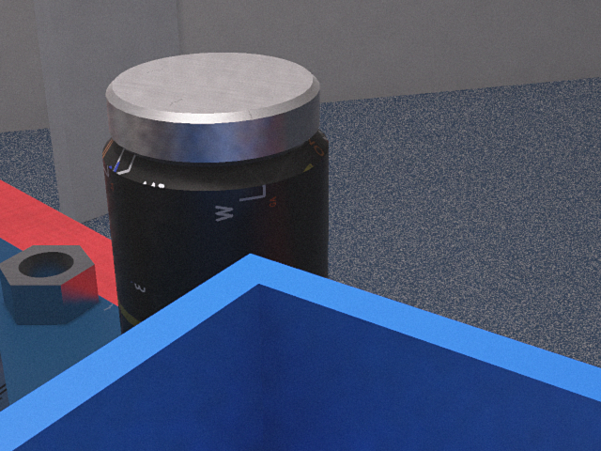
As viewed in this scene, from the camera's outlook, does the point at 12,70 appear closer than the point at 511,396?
No

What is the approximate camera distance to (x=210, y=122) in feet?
0.824

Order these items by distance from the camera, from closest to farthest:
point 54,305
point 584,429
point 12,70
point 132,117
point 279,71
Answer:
1. point 584,429
2. point 132,117
3. point 279,71
4. point 54,305
5. point 12,70

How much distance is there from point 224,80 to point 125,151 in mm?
35

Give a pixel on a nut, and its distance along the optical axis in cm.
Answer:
[52, 291], 35.4 cm

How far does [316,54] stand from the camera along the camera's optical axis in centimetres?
340.3

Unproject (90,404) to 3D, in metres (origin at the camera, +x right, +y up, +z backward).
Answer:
(-0.042, -0.036, -0.194)

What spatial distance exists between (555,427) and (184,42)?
3167 millimetres

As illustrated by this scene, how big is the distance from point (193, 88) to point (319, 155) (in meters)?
0.040

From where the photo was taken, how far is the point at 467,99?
350.9 cm

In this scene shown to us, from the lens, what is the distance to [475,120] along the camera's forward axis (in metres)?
3.302

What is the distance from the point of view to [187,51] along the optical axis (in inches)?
129.12

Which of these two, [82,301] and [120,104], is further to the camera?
[82,301]

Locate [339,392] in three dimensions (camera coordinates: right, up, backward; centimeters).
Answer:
(0.9, -4.0, -23.3)

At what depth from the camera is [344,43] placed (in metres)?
3.410

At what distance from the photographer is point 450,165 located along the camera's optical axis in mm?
2943

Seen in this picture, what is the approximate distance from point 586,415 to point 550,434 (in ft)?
0.033

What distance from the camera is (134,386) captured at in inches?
8.06
